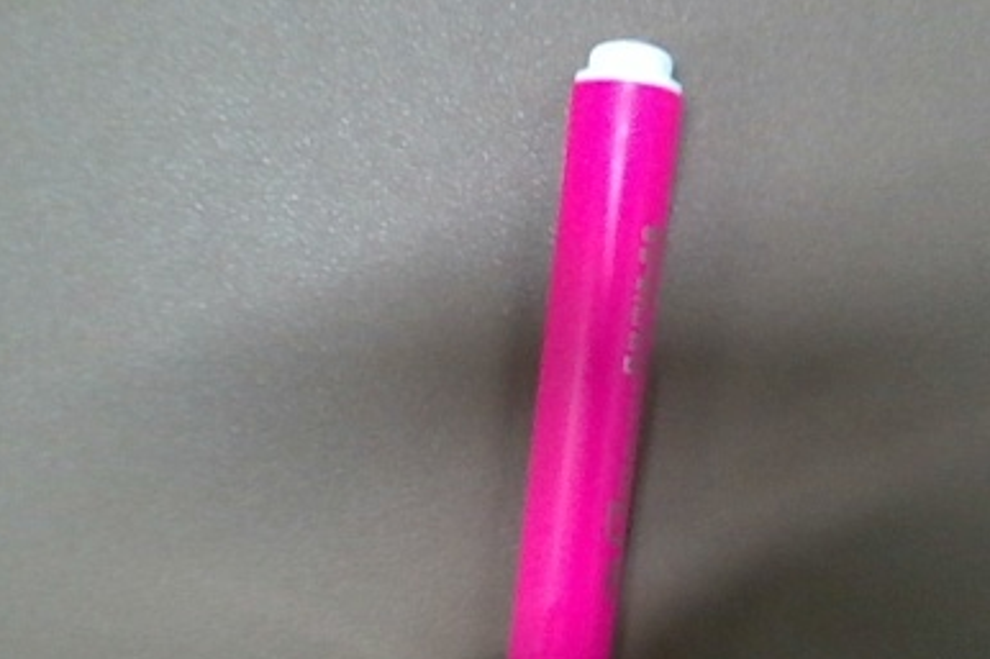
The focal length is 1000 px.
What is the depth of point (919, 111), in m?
0.143
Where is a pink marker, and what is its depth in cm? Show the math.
Location: (627, 96)
Edges: (529, 483), (628, 495)
Size in pixels = √((628 - 529)² + (495 - 483)²) = 100 px
True size ≈ 1.4 cm
Distance = focal length · true size / size in pixels = 1000 · 1.4 / 100 = 14.0 cm
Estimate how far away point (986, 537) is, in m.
0.153
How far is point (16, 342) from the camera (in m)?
0.143
